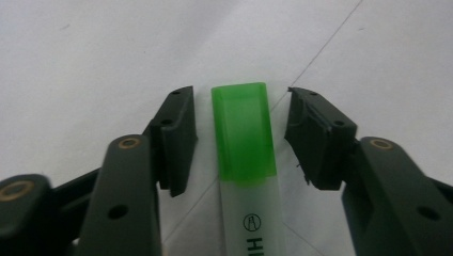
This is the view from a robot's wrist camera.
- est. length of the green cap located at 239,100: 4 cm.
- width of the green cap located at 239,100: 2 cm.
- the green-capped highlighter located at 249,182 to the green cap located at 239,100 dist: 3 cm.
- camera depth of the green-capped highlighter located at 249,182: 9 cm.
